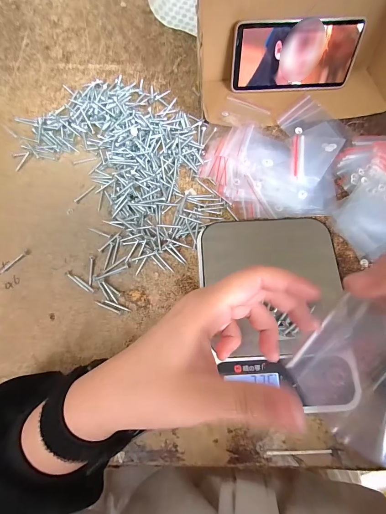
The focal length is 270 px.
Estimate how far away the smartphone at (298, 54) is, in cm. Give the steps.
Edge pixels: (233, 54), (357, 50)
True size parallel to the image plane ~ 16.6 cm
Size in the image = sqrt((357 - 233)**2 + (54 - 50)**2) = 124 px
Depth = focal length * true size / size in the image = 270 * 16.6 / 124 = 36.1 cm
